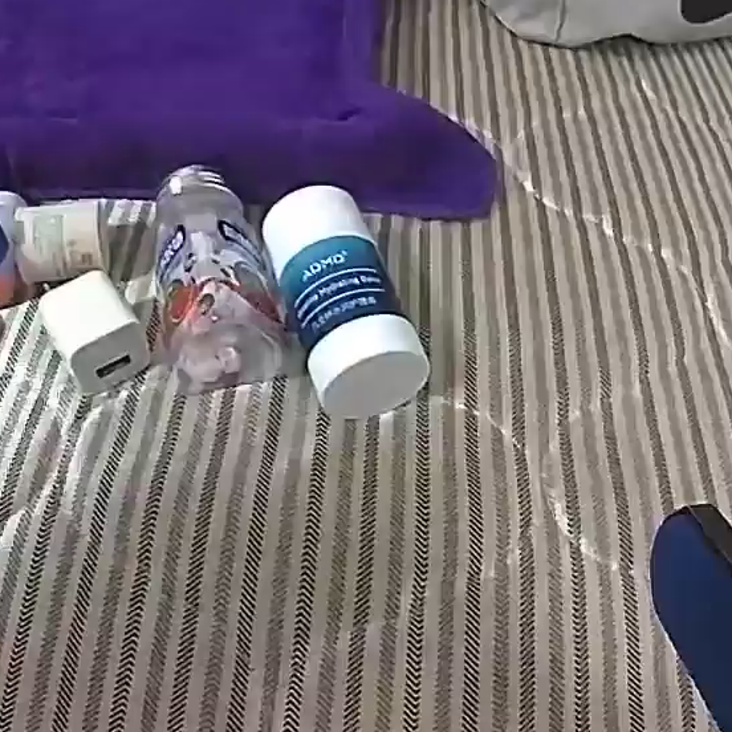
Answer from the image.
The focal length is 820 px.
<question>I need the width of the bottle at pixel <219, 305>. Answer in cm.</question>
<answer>3.7 cm</answer>
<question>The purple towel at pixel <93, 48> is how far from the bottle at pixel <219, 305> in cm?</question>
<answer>21.0 cm</answer>
